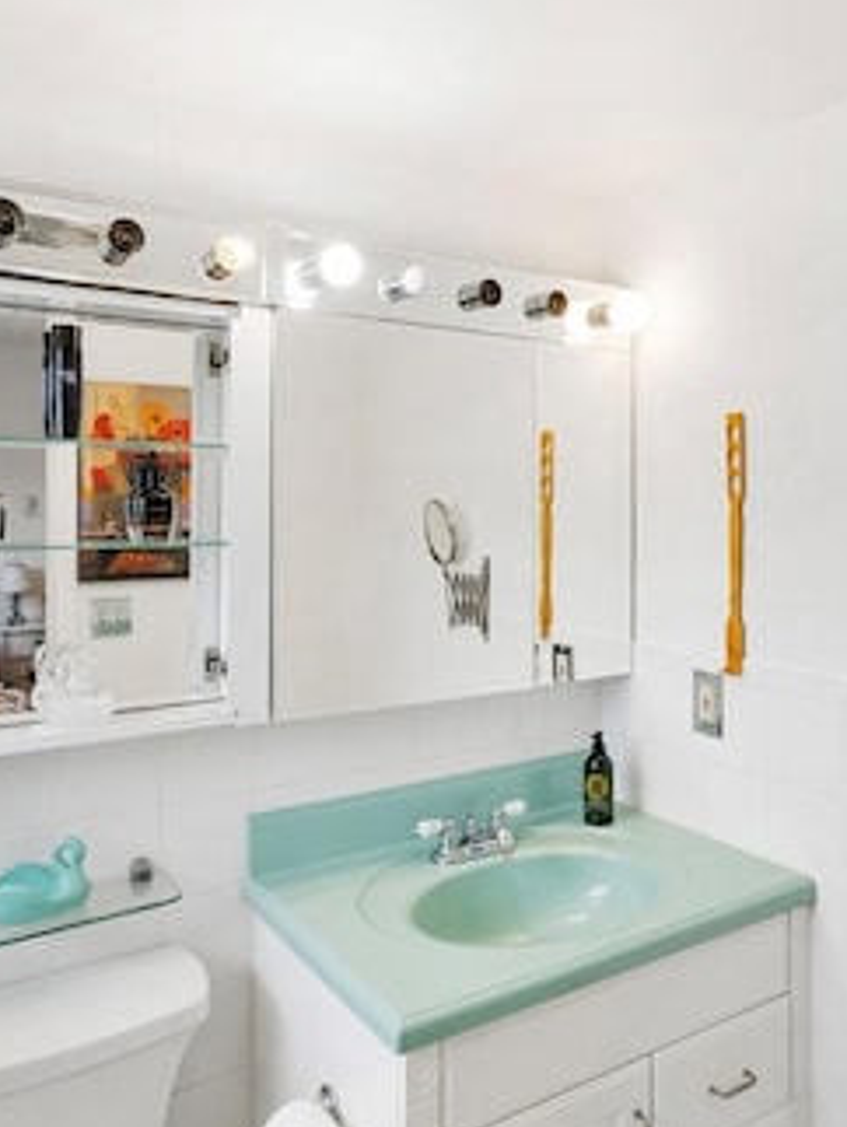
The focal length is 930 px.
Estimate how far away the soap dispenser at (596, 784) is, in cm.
196.8
